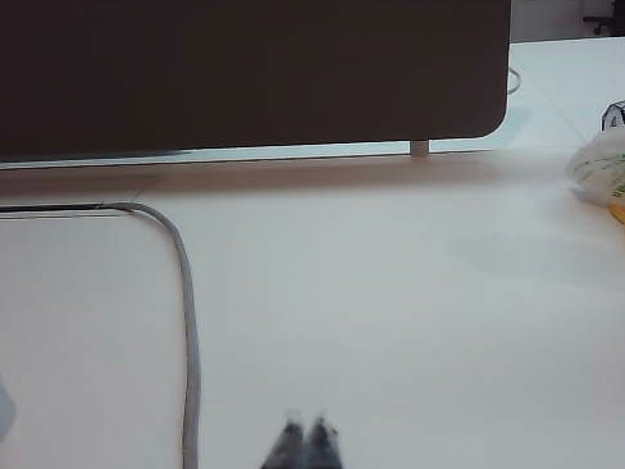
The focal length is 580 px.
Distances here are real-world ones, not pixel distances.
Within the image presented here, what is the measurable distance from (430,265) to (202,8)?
1.227ft

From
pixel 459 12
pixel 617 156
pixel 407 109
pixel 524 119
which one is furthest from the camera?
pixel 524 119

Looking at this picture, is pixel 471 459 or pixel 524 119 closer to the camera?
pixel 471 459

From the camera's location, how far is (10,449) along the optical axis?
353 mm

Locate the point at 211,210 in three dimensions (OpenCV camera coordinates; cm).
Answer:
(-10.6, -2.5, 62.5)

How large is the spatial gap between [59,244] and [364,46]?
0.370 meters

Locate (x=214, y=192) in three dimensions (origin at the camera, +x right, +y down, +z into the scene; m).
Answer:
(-0.111, -0.048, 0.670)

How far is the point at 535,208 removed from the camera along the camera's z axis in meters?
0.542

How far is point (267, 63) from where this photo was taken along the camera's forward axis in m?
0.650

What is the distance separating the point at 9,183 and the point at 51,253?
0.258 metres

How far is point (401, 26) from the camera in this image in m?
0.604

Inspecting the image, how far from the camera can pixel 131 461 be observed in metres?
0.331

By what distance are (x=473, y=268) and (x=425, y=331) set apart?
0.295 feet

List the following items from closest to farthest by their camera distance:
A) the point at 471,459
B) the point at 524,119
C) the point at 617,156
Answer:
the point at 471,459 < the point at 617,156 < the point at 524,119

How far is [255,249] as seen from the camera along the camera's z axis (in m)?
0.535

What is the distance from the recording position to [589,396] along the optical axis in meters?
0.325

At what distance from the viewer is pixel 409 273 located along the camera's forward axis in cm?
46.4

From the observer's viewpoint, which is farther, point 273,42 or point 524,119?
point 524,119

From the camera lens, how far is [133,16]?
0.640m

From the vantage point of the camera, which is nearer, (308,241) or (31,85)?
(308,241)

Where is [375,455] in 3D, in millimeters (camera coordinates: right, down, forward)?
(33, 116, 310)

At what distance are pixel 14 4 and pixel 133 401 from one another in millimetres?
498

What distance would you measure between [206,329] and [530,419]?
0.229m
